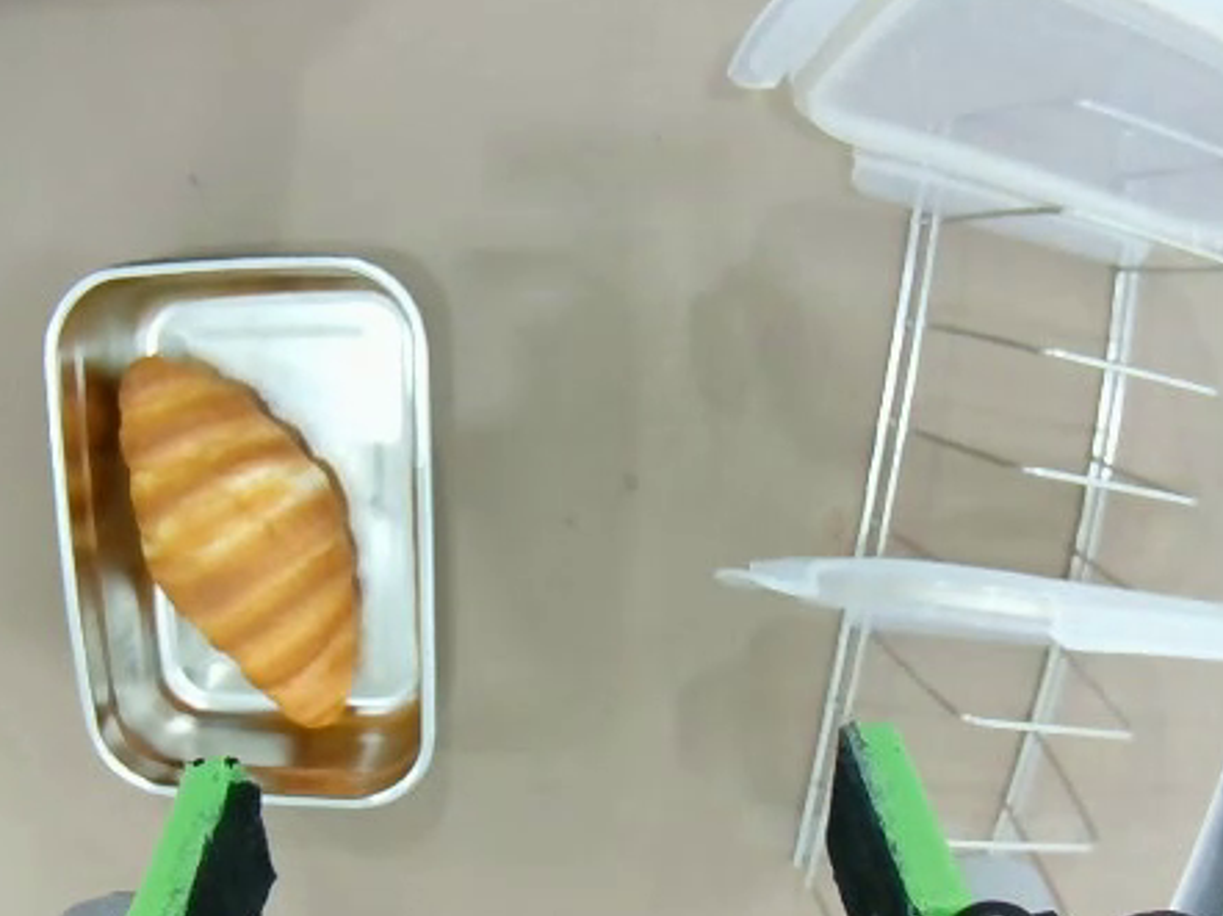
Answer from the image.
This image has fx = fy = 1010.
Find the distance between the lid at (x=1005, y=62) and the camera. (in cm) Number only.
22.3
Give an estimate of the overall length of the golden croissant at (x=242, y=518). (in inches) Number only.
4.9
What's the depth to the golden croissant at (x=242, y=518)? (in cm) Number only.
32.7
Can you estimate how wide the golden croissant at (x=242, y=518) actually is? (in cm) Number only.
6.9
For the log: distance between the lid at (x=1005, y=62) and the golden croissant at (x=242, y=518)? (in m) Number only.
0.270
